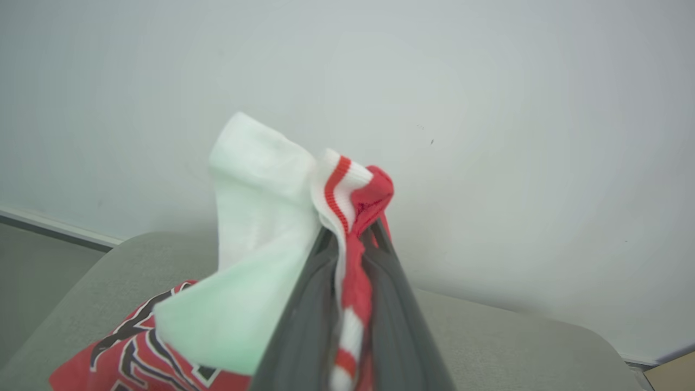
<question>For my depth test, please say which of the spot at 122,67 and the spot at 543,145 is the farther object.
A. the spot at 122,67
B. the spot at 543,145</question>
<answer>B.</answer>
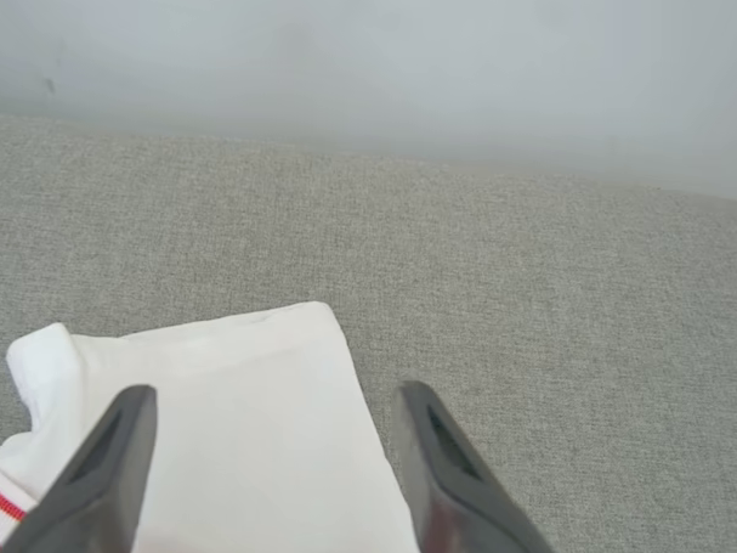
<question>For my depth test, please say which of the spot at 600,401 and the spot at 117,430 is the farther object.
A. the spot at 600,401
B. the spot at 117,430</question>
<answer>A.</answer>
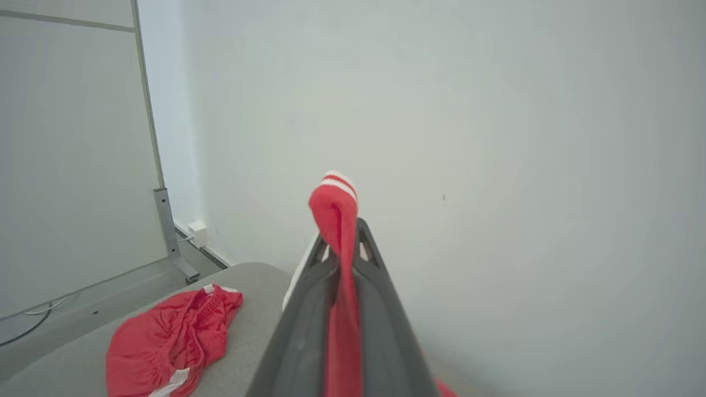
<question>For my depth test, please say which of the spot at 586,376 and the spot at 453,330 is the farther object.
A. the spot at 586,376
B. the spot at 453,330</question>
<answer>B.</answer>
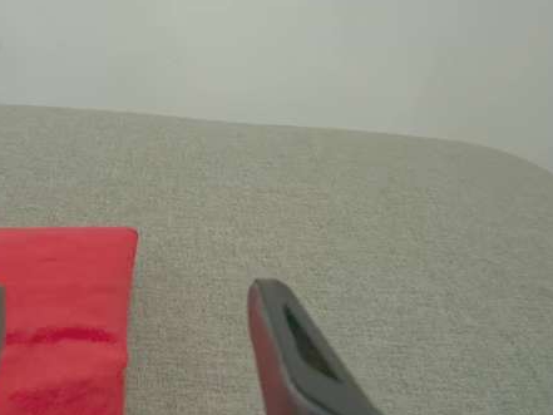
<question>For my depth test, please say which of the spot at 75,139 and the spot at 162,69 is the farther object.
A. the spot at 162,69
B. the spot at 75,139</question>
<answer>A.</answer>
